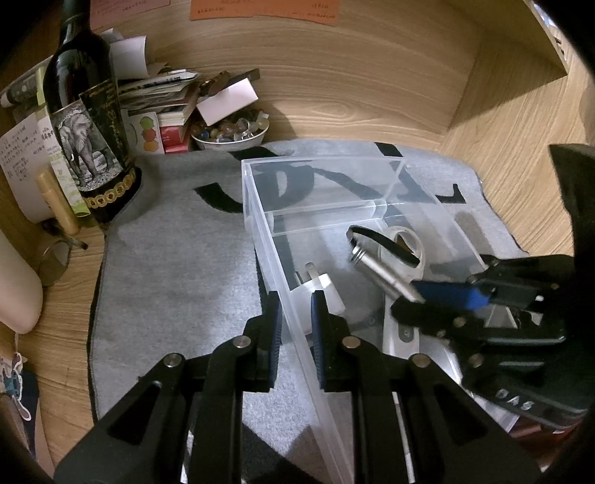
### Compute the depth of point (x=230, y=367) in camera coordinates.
6 centimeters

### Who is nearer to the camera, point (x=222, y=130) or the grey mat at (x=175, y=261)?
the grey mat at (x=175, y=261)

